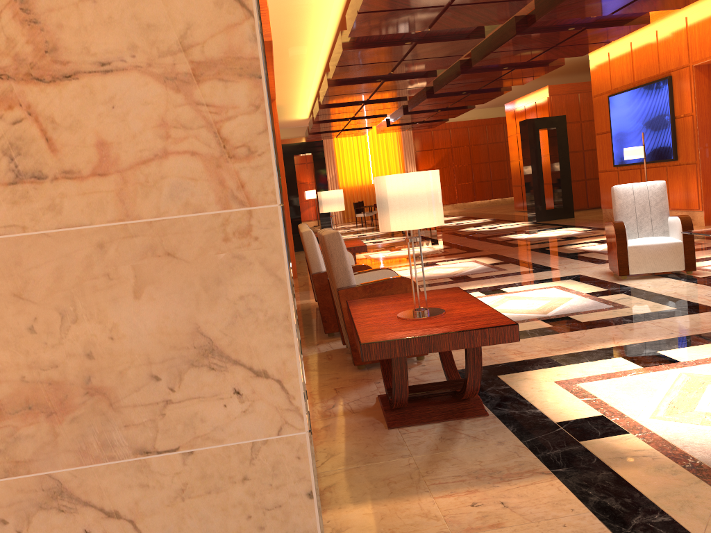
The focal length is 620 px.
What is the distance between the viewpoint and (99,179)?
1.51 m

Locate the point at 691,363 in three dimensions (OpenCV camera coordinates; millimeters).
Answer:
(1956, 706, 3577)

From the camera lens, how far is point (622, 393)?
3235 millimetres

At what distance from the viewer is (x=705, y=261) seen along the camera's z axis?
272 inches

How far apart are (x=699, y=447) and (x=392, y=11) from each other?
6.02 meters

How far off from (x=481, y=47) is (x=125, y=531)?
10.5 metres

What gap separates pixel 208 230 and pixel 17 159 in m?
0.48

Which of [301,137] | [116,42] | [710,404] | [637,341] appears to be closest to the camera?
[116,42]

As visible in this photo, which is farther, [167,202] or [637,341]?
[637,341]

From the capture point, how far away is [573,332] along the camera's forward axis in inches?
178

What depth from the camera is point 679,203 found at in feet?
35.3

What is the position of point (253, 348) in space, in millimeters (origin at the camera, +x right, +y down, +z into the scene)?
(-261, 272, 1577)

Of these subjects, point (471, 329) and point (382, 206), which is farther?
point (382, 206)

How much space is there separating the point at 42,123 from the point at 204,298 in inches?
22.5

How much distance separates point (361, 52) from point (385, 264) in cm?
331

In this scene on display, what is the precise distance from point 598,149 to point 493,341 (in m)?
11.7

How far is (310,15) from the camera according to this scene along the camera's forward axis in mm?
10123

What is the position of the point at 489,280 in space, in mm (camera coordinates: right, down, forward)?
(1585, 452, 7296)

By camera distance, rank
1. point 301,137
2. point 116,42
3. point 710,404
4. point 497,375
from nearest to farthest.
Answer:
point 116,42
point 710,404
point 497,375
point 301,137

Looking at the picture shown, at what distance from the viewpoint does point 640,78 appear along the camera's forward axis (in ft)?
37.5

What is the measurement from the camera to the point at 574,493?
2290 mm

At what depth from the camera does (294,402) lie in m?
1.60

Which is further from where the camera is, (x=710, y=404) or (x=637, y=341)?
(x=637, y=341)
